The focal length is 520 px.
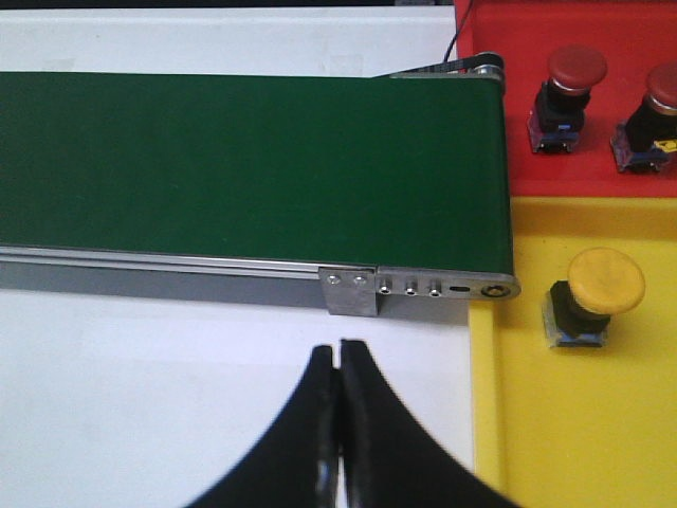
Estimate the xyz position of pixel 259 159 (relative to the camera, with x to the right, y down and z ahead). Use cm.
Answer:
(-5.0, -5.5, 34.5)

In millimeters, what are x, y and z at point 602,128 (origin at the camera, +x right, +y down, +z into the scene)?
(214, -90, 420)

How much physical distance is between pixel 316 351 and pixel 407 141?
0.842 feet

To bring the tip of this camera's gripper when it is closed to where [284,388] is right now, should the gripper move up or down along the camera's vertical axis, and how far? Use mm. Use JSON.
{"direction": "down", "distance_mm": 64}

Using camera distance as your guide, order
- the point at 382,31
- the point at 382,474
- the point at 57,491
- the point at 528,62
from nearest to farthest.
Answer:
1. the point at 382,474
2. the point at 57,491
3. the point at 528,62
4. the point at 382,31

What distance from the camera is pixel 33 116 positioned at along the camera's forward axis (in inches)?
14.97

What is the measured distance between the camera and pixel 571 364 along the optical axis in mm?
330

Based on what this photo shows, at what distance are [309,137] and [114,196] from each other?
0.132m

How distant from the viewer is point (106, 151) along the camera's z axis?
1.174 feet

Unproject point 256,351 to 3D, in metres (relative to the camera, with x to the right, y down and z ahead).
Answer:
(-0.053, 0.075, 0.354)

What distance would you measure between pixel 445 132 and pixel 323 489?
12.03 inches

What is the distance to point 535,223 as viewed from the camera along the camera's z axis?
1.219 ft

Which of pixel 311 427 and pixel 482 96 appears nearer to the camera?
pixel 311 427

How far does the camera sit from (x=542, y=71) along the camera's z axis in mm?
456

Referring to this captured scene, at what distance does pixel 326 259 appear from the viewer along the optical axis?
0.996ft

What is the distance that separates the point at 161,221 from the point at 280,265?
83 mm

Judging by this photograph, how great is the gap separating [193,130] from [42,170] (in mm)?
103

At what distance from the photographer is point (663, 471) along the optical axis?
29.6cm

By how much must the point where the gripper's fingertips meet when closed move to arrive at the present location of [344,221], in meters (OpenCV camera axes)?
(0.002, -0.044, 0.199)

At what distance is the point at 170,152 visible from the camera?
0.353 meters

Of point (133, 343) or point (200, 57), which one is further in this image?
point (200, 57)

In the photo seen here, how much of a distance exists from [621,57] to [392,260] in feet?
1.035

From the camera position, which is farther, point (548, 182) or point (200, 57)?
point (200, 57)

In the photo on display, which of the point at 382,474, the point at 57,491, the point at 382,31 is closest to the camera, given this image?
the point at 382,474

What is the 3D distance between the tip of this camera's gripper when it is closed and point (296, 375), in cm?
23.6

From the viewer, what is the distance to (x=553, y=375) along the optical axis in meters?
0.328

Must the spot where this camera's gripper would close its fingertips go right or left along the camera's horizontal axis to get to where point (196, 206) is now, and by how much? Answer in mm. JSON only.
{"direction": "left", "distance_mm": 91}
